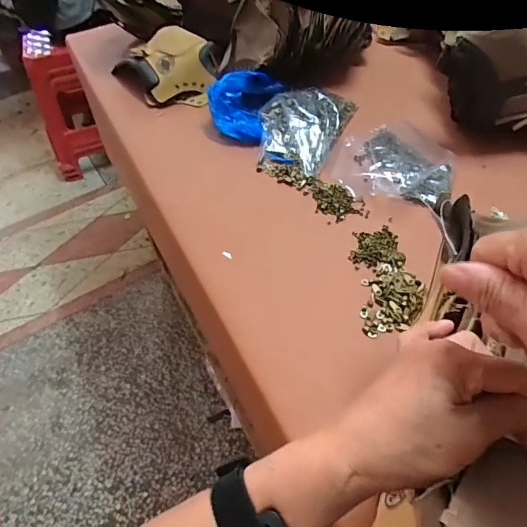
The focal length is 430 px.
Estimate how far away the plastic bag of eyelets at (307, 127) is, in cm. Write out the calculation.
Endpoints: (259, 112), (355, 112)
Physical size ≈ 15.8 cm
Size in the image = 355 - 259 = 96 px
Distance = focal length × physical size / size in the image = 430 × 15.8 / 96 = 70.8 cm
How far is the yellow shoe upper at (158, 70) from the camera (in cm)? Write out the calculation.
Endpoints: (111, 70), (216, 70)
Physical size ≈ 20.4 cm
Size in the image = 216 - 111 = 105 px
Distance = focal length × physical size / size in the image = 430 × 20.4 / 105 = 83.5 cm
